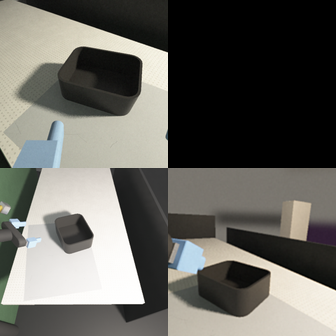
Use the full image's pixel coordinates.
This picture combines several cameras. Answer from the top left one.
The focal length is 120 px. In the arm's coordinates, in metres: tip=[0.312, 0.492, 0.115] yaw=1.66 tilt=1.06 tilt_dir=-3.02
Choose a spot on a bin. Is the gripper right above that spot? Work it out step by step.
Bin: pixel (102, 77)
Where the gripper would land if it went straight down: (97, 162)
Error right in the picture ≈ 0.046 m
Error up in the picture ≈ 0.251 m
Picture right, in the arm's axes = (cos(yaw), sin(yaw)) = (cos(1.66), sin(1.66)) = (-0.089, 0.996)
Picture up, in the arm's axes = (-sin(yaw), cos(yaw)) = (-0.996, -0.089)
Move = error right × picture right + error up × picture up = 0.046 × (-0.089, 0.996) + 0.251 × (-0.996, -0.089) = (-0.254, 0.023) m
New position = tip + move = (0.312, 0.492) + (-0.254, 0.023) = (0.058, 0.515) m
Length of the move = √((-0.254)² + 0.023²) = 0.255 m
Lined up (within 0.02 m)? 0.255 ≥ 0.02, so no
